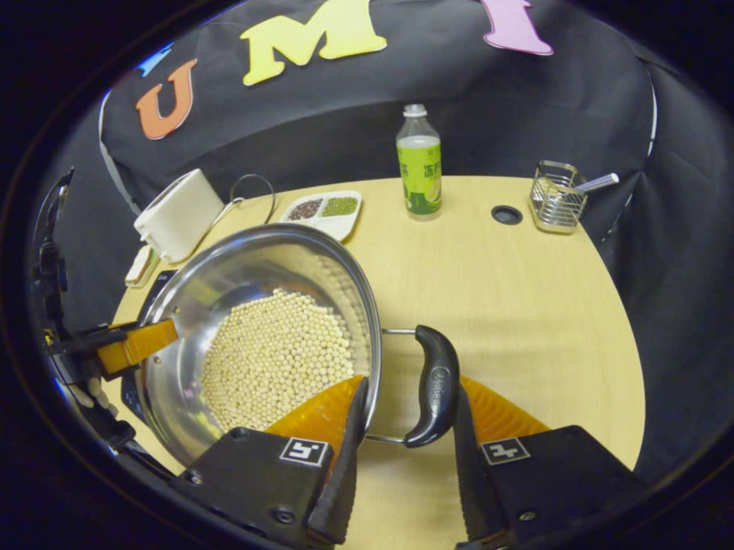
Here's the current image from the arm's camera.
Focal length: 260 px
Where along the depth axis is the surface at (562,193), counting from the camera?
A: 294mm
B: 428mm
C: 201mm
A: 294mm
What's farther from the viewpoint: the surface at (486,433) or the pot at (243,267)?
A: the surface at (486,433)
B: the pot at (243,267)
B: the pot at (243,267)
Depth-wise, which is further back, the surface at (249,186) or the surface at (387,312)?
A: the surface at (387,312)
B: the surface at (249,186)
B: the surface at (249,186)
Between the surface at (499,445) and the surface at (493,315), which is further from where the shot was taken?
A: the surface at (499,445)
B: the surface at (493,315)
B: the surface at (493,315)
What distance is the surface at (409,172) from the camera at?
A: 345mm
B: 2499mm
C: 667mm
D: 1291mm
A: 345mm
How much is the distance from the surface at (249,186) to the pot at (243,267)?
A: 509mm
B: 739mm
A: 509mm
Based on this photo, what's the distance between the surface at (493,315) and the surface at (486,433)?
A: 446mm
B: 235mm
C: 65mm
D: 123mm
B: 235mm
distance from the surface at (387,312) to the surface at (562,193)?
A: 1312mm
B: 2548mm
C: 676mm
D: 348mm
D: 348mm
